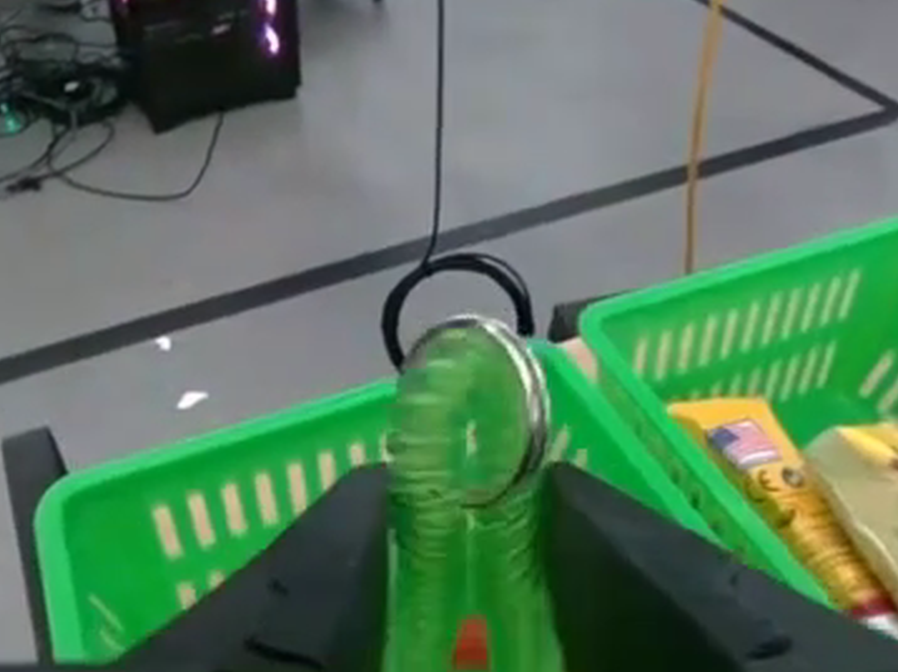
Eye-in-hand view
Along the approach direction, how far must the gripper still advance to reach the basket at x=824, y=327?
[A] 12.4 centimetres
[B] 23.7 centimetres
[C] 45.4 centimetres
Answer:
[A]
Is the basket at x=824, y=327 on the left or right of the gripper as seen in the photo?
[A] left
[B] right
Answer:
[B]
